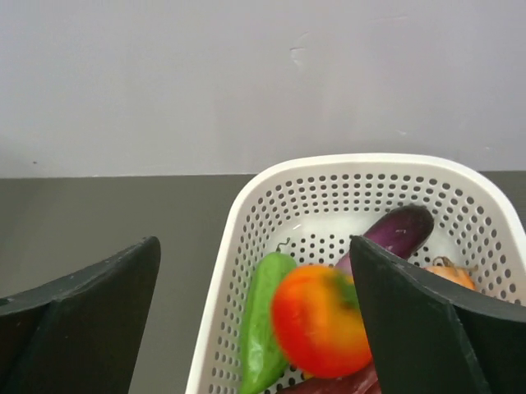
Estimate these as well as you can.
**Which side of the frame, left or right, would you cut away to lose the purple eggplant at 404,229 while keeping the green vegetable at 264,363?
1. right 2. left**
1. right

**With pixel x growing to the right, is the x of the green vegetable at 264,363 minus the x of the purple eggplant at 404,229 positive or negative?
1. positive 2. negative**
2. negative

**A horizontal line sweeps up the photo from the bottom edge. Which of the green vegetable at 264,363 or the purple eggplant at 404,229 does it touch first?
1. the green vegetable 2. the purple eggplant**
1. the green vegetable

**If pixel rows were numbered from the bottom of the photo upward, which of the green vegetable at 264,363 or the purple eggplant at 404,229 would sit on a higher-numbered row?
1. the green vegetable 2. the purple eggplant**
2. the purple eggplant

